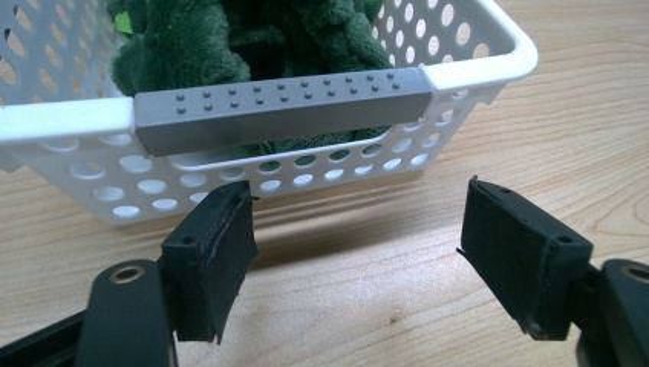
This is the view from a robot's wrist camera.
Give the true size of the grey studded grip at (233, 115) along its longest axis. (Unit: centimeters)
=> 8.0
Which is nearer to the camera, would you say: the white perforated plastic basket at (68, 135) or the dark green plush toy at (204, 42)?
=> white perforated plastic basket
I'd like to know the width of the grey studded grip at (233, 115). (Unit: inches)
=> 0.6
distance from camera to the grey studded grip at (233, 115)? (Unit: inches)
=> 3.3
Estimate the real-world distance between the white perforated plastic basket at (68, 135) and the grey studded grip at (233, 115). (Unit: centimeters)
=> 3.8
